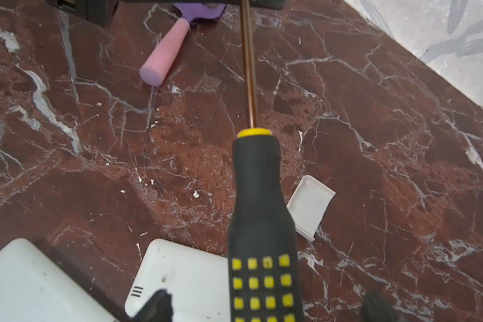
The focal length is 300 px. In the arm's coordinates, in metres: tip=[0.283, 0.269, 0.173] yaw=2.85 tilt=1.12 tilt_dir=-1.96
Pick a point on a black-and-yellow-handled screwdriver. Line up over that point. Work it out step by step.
Black-and-yellow-handled screwdriver: at (263, 235)
Going straight down, the gripper lands at: (259, 304)
Error right in the picture: about -0.001 m
Error up in the picture: about 0.017 m
Picture right, in the arm's axes = (cos(yaw), sin(yaw)) = (cos(2.85), sin(2.85)) = (-0.958, 0.287)
Picture up, in the arm's axes = (-sin(yaw), cos(yaw)) = (-0.287, -0.958)
Move = error right * picture right + error up * picture up = -0.001 * (-0.958, 0.287) + 0.017 * (-0.287, -0.958) = (-0.004, -0.017) m
Target = tip + move = (0.283, 0.269) + (-0.004, -0.017) = (0.279, 0.252) m
Length of the move = sqrt((-0.004)^2 + (-0.017)^2) = 0.017 m
Lined up to begin with (within 0.02 m)? 0.017 < 0.02, so yes
